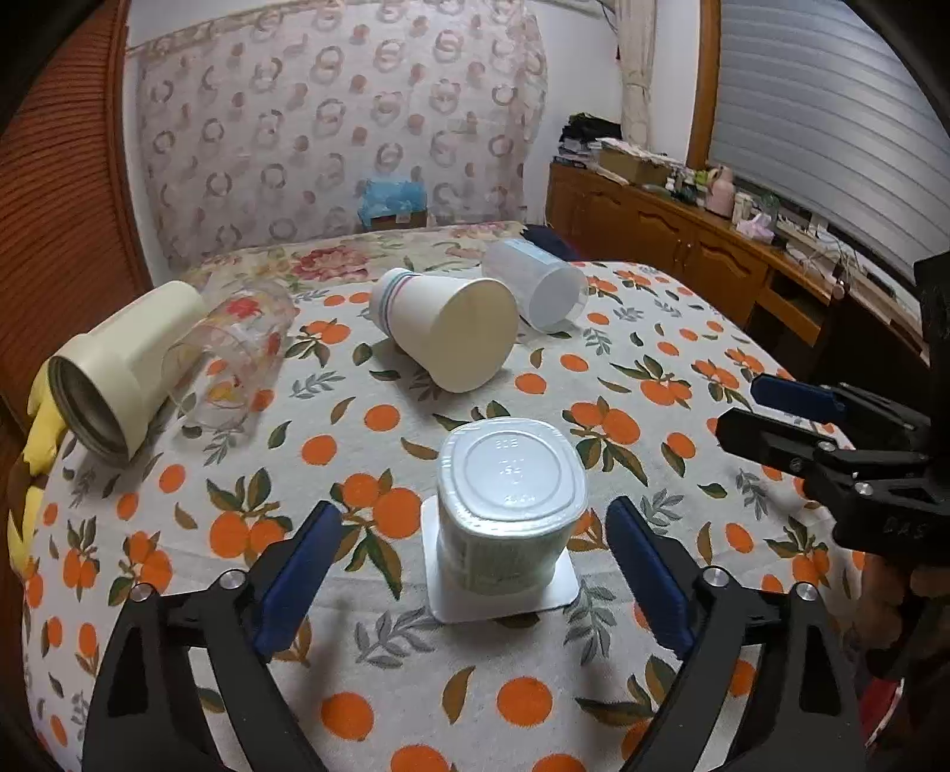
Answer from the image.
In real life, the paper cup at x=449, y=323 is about 9.4 centimetres long.
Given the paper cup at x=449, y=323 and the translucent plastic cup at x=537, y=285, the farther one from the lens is the translucent plastic cup.
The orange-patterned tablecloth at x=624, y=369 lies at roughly 25.6 centimetres from the camera.
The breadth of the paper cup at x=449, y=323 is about 6.2 centimetres.
